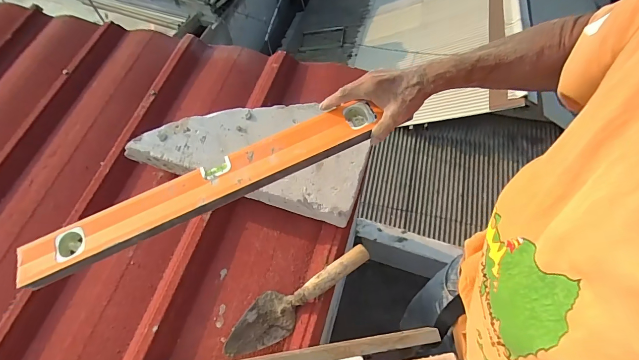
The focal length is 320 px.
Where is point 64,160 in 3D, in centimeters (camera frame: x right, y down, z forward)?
(-57.6, -4.4, 72.7)

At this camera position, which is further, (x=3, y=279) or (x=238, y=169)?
(x=3, y=279)

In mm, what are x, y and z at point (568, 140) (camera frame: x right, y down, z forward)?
(186, -30, 243)

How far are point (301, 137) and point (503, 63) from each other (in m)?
0.276

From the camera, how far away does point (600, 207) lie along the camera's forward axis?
208 millimetres

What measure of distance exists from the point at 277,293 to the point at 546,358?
41.6 centimetres

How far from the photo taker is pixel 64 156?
0.731 m

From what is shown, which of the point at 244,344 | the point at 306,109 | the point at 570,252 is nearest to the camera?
the point at 570,252

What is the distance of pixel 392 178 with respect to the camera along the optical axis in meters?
1.148

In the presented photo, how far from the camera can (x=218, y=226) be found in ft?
2.016

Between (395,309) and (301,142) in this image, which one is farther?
(395,309)

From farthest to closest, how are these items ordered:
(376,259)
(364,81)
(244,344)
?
(376,259), (244,344), (364,81)

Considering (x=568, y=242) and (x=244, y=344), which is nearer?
(x=568, y=242)

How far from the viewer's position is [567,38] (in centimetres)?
37.6

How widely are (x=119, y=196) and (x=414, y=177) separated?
88.5cm

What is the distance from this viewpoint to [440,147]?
1.088m

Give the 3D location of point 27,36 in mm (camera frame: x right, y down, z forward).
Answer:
(-885, -433, 969)

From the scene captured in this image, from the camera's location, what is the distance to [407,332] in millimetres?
519

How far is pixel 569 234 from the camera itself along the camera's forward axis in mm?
227

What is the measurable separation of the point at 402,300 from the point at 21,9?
159.7 centimetres

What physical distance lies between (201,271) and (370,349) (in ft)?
1.062

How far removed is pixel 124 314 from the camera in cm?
59.0

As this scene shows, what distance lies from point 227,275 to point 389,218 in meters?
0.721
